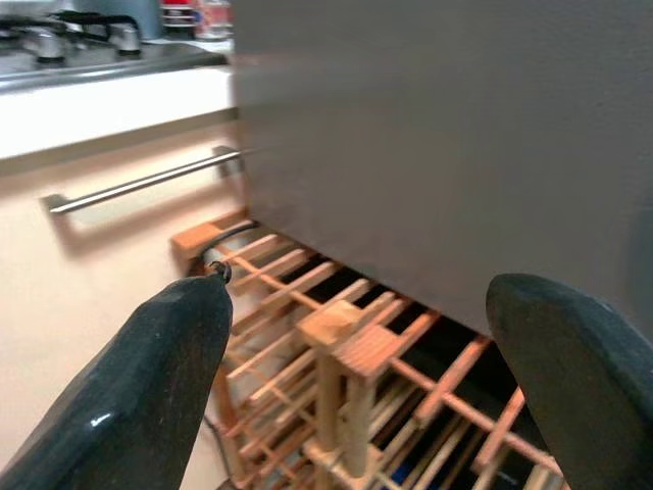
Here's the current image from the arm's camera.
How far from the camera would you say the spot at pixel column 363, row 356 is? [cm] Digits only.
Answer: 32.1
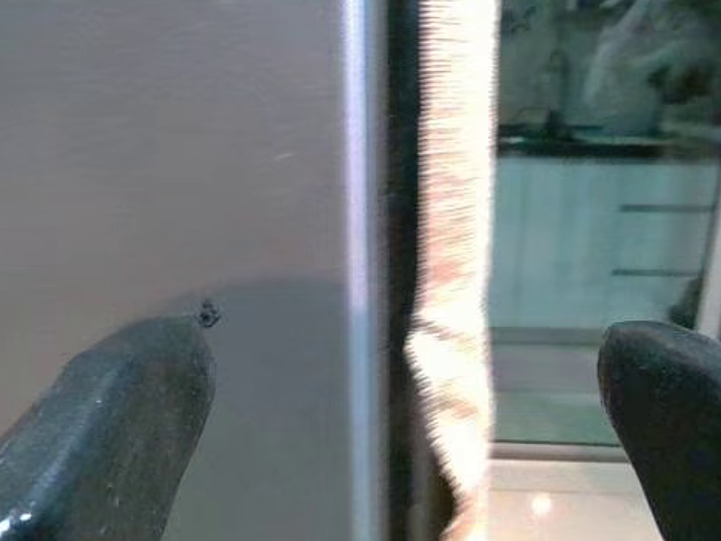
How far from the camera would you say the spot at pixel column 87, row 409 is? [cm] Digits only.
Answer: 6.6
